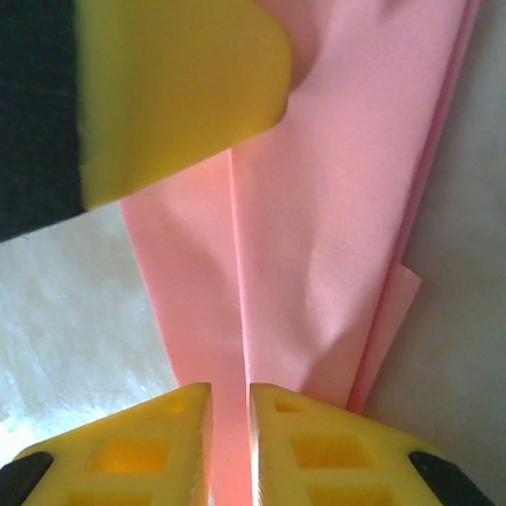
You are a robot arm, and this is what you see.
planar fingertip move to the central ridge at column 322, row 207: 1.7 cm right, then 4.0 cm up
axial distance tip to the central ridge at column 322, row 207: 1.0 cm
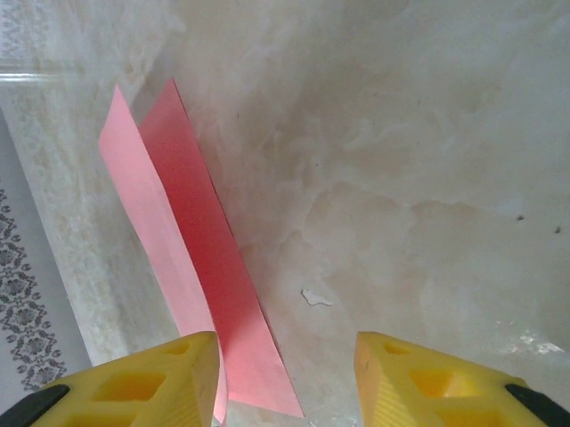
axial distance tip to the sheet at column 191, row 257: 12.5 cm
